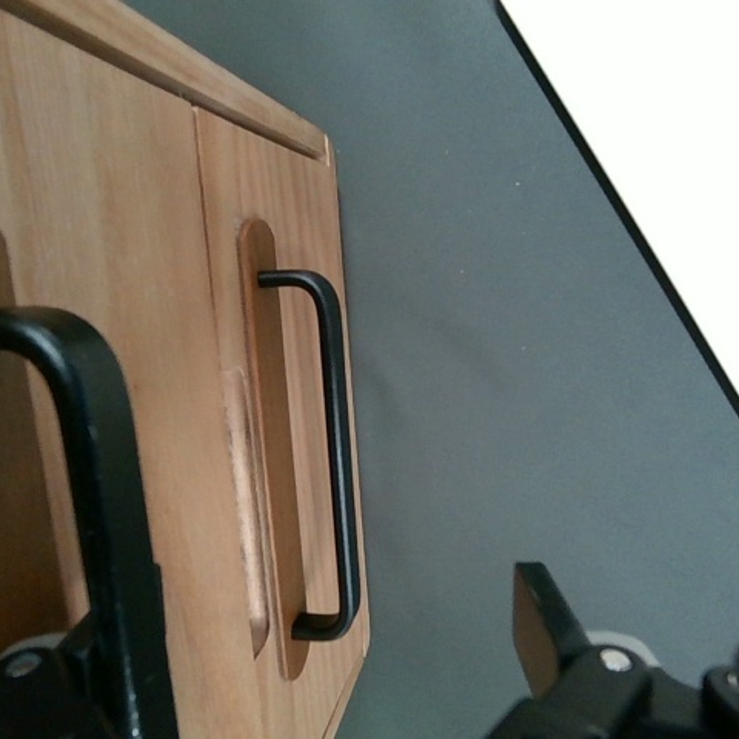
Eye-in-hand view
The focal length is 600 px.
Q1. How far must the arm move sideways so the gripper is aligned with the thin black bar handle at (313, 627)?
A1. 2 centimeters left.

Q2. distance from camera to the thin black bar handle at (313, 627)?
1) 58 centimeters
2) 85 centimeters
3) 27 centimeters
4) 40 centimeters
A2. 3

